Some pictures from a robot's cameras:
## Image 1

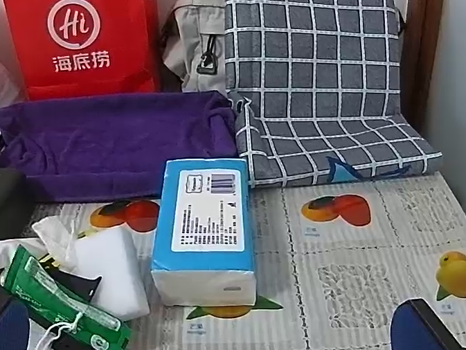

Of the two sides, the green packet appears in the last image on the left.
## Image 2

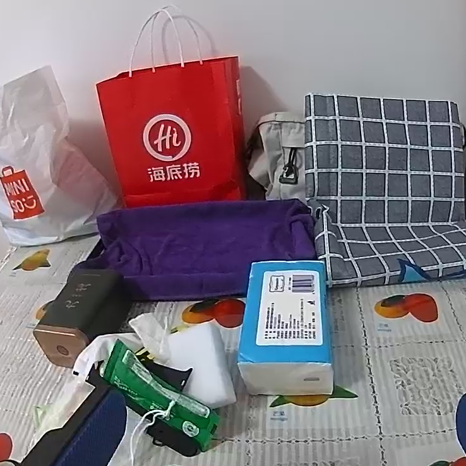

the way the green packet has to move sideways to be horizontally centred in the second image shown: right.
